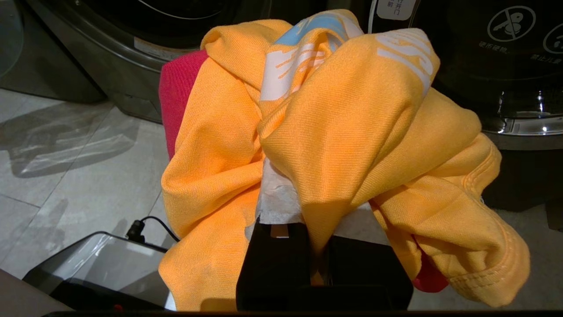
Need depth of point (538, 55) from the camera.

Its depth is about 0.415 m.

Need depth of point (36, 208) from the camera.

Its depth is about 0.865 m.

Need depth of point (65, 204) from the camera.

Its depth is about 0.870 m.

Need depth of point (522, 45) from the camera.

Its depth is about 0.409 m.

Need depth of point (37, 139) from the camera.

Its depth is about 0.981 m.

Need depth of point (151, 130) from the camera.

Its depth is about 0.993 m.

